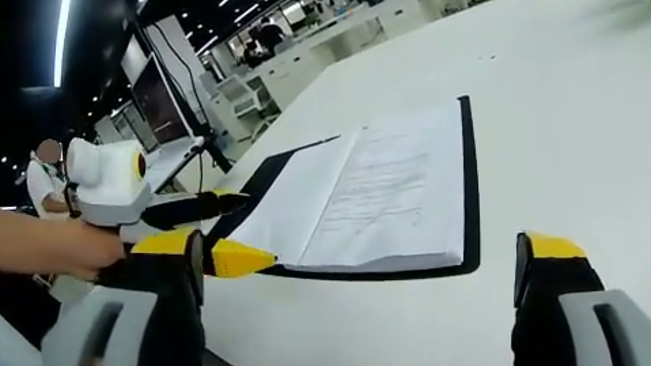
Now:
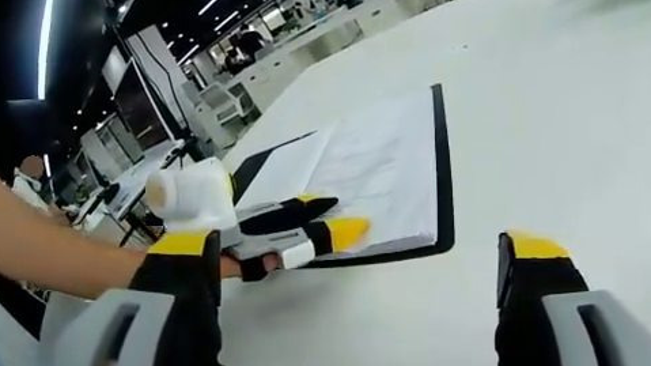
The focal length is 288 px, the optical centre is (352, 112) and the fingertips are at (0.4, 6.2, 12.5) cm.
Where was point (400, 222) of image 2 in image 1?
[426, 238]
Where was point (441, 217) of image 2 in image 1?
[467, 235]
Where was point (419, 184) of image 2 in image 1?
[446, 200]
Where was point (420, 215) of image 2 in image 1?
[446, 233]
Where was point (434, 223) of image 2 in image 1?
[460, 242]
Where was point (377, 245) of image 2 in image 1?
[401, 260]
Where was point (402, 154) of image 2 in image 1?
[430, 168]
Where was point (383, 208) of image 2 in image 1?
[408, 222]
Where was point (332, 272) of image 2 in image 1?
[355, 286]
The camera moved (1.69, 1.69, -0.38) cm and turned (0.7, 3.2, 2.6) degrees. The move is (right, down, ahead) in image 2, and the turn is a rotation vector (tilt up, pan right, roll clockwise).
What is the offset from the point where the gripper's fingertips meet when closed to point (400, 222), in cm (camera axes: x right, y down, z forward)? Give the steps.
Same point in image 1: (426, 238)
Lens distortion: too large to triangulate
Estimated depth ≈ 24.9 cm
Right of the camera ≈ 4.5 cm
Down from the camera ≈ 10.2 cm
Offset = (right, down, depth) − fingertips = (4.5, 10.2, 24.9) − (0.4, 6.2, 12.5) = (4.1, 4.0, 12.4) cm
Between the fingers? no
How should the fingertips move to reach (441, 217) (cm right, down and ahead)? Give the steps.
Same point in image 1: (467, 235)
Lens distortion: too large to triangulate
Estimated depth ≈ 24.5 cm
Right of the camera ≈ 8.2 cm
Down from the camera ≈ 9.7 cm
Offset = (right, down, depth) − fingertips = (8.2, 9.7, 24.5) − (0.4, 6.2, 12.5) = (7.8, 3.5, 12.0) cm
Between the fingers? no
